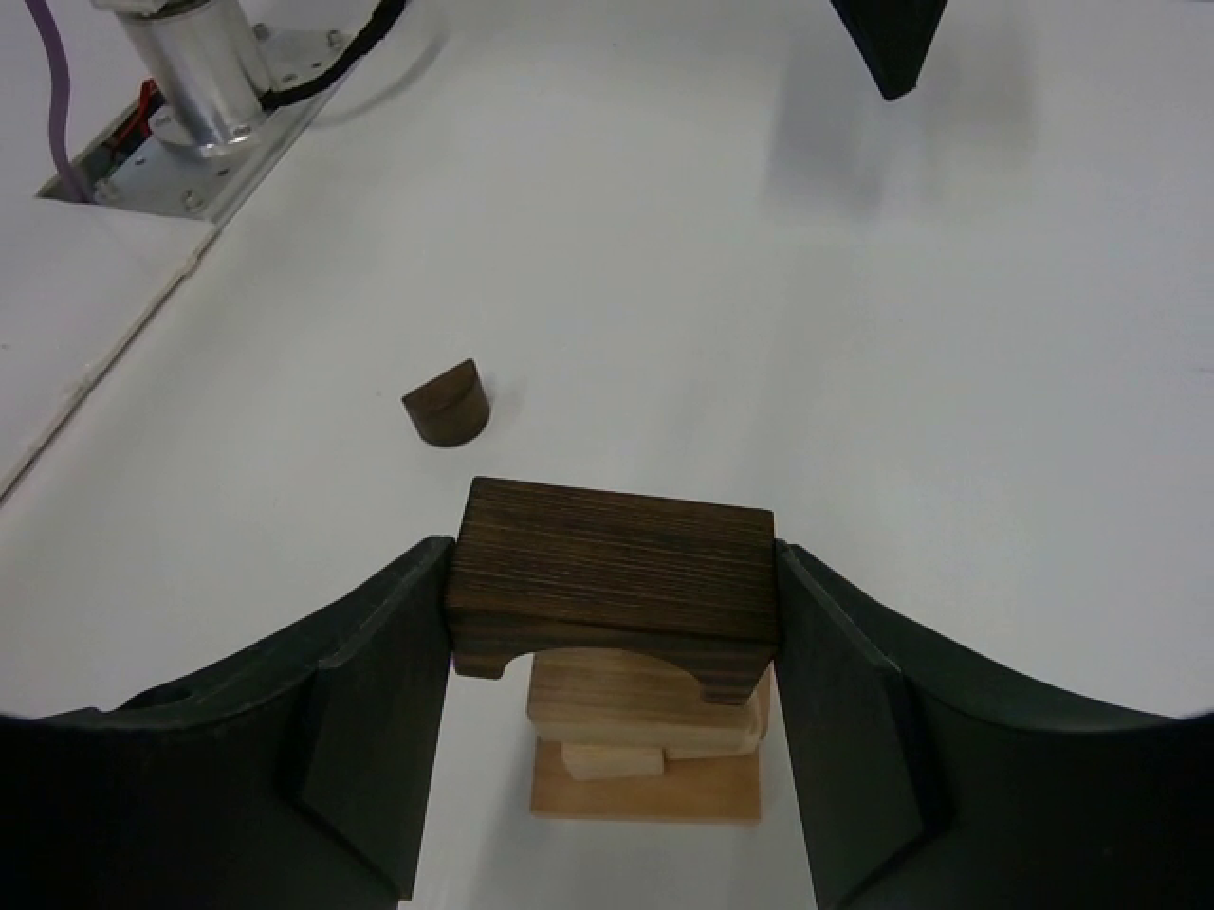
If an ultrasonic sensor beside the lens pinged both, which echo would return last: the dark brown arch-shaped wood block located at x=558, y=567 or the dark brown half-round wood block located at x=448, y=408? The dark brown half-round wood block.
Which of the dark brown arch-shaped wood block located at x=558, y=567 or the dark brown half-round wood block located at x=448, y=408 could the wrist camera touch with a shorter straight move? The dark brown arch-shaped wood block.
